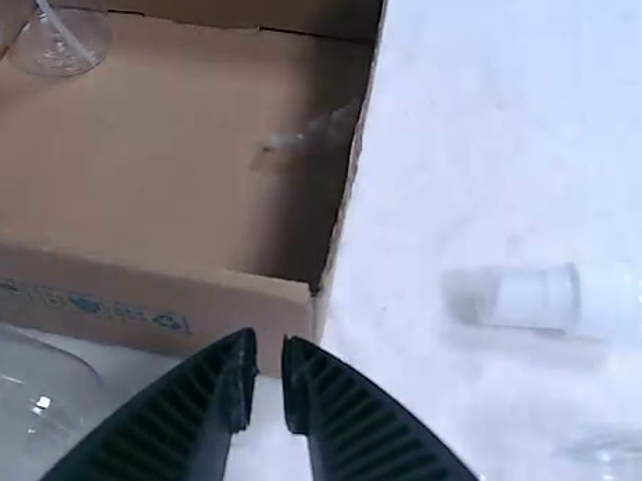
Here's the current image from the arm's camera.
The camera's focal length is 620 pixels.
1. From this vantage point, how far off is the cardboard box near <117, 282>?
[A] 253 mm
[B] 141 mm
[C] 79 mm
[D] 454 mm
B
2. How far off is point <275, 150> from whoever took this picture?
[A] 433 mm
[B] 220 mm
B
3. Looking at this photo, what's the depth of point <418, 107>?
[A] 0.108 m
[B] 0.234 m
B
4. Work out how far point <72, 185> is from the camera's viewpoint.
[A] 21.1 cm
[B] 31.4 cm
A
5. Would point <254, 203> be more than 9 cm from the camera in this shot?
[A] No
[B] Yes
B
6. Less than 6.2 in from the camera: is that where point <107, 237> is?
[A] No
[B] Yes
A
